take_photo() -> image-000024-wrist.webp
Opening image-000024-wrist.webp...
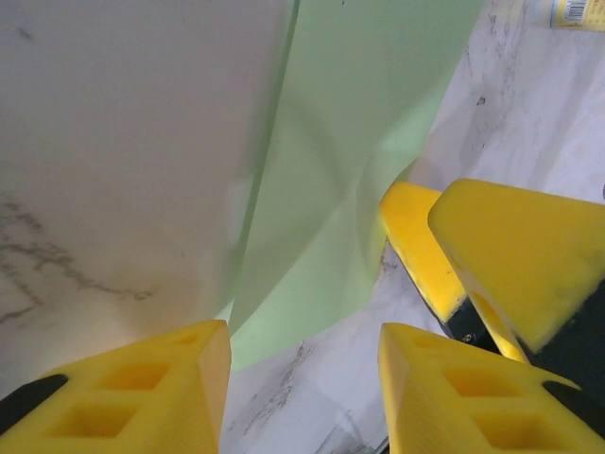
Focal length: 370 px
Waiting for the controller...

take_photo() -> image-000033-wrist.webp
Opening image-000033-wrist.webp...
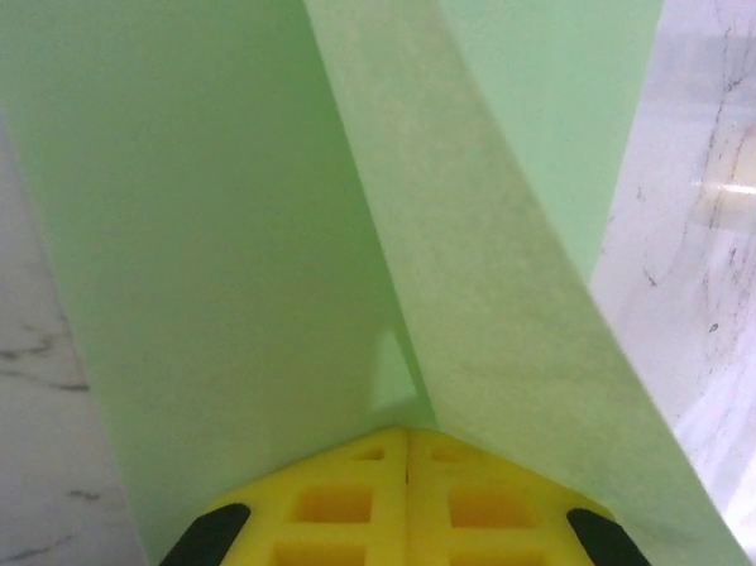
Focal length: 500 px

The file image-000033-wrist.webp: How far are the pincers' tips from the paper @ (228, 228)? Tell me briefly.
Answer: roughly 5.9 cm
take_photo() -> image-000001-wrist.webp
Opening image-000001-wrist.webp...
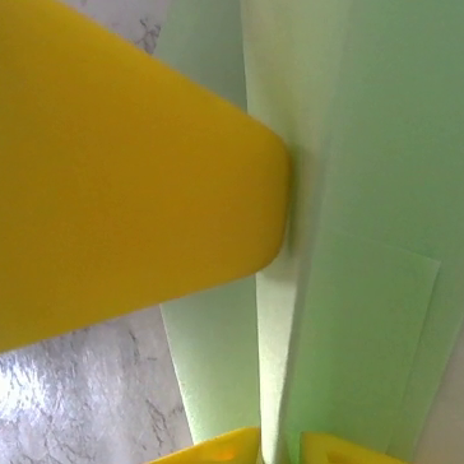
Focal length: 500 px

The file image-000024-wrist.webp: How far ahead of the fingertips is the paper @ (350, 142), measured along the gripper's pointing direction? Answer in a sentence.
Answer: It's 4.8 cm.
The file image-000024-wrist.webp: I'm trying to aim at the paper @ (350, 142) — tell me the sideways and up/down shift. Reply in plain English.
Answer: Needs 1.4 cm right and 3.7 cm up to point at the paper @ (350, 142).
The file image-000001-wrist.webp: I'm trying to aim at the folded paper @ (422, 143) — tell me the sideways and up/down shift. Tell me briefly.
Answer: Approximately 2.3 cm right and 5.5 cm up.
